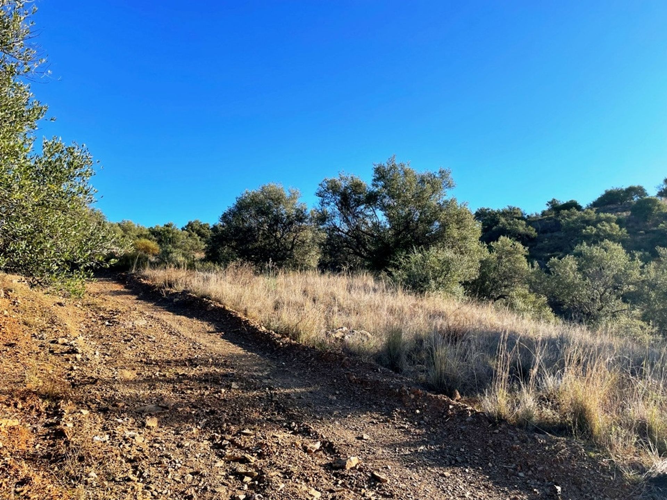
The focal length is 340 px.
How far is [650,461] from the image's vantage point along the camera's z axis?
10.1 feet

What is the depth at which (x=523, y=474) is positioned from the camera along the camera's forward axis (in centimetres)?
305

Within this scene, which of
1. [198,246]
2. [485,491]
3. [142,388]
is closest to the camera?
[485,491]

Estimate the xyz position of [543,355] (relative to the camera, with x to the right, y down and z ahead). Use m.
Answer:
(3.34, 1.67, 5.41)

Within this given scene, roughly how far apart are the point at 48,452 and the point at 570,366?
240 inches

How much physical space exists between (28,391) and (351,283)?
9.37 meters

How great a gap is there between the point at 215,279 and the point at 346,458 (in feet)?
29.5

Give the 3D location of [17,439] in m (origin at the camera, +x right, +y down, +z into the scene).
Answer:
(-2.59, 1.55, 2.79)

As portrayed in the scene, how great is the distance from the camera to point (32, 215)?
3.78 meters

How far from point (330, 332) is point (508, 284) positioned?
68.0 feet

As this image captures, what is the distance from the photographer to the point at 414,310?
8.40 m

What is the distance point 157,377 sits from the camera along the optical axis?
180 inches

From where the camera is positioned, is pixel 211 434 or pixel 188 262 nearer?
pixel 211 434

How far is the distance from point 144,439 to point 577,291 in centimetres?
2464

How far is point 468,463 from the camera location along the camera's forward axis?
3.19 meters

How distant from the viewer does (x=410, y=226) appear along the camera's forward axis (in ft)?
57.5

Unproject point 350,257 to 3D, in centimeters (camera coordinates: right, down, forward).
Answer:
(98, 46, 1986)

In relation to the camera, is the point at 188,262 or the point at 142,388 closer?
the point at 142,388

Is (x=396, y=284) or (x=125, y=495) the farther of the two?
(x=396, y=284)

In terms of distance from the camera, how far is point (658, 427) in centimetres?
346

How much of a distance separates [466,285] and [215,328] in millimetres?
17527

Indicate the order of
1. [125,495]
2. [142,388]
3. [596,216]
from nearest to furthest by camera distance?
1. [125,495]
2. [142,388]
3. [596,216]

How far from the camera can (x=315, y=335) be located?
6398 millimetres
